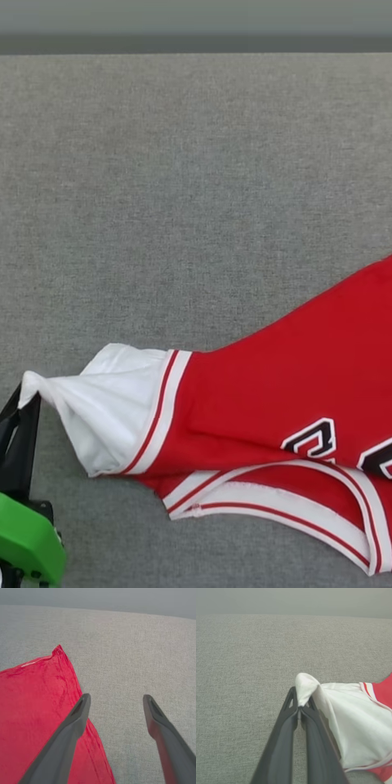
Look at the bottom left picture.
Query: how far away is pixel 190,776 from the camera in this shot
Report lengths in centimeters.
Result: 5.0 cm
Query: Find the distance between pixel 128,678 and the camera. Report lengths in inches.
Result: 9.9 in
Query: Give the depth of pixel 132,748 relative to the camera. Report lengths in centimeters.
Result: 20.3 cm
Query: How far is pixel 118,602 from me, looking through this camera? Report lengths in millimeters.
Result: 504 mm
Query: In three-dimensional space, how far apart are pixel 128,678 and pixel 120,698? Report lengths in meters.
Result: 0.044 m
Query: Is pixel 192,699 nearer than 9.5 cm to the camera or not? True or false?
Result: False
